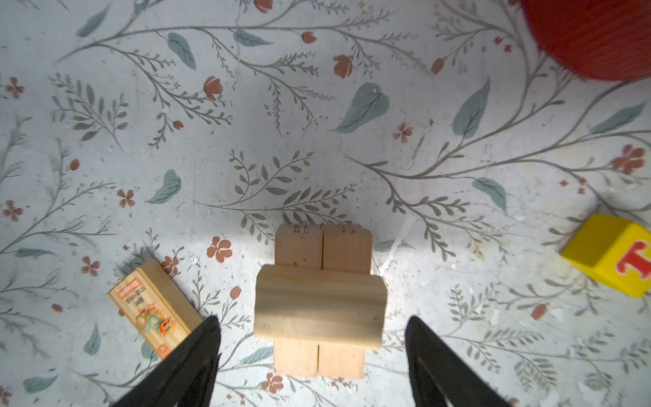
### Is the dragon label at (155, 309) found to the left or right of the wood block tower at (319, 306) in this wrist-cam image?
Left.

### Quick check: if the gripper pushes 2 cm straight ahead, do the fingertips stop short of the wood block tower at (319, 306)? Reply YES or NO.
NO.

